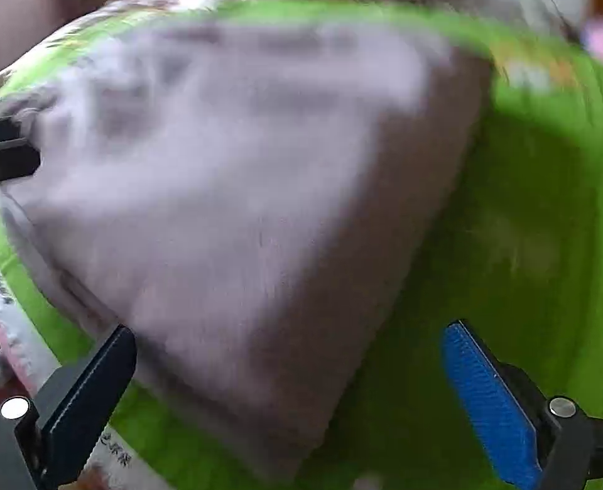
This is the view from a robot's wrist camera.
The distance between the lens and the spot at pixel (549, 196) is 19.7 centimeters.
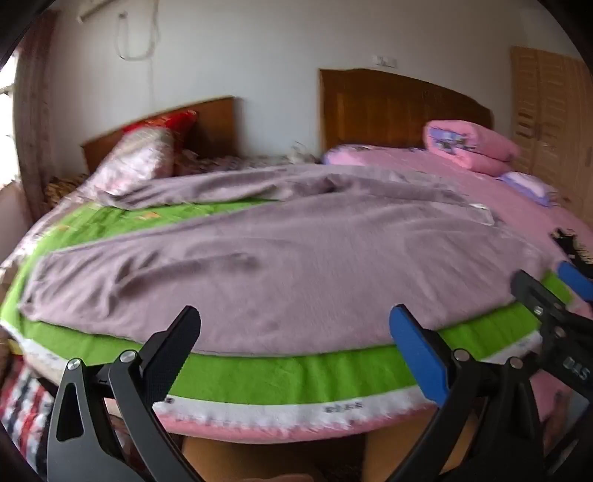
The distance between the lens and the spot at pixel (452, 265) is 20.6 centimeters.
